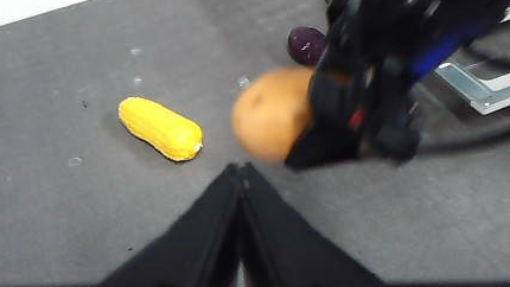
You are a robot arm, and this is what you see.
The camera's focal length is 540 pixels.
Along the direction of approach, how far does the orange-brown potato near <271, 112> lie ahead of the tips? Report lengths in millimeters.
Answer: 201 millimeters.
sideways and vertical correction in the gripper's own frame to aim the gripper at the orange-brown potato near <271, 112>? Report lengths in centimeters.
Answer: Right by 1.9 centimeters, then down by 7.0 centimeters.
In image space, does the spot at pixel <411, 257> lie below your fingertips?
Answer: Yes.
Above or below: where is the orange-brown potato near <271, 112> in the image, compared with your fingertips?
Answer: Above.
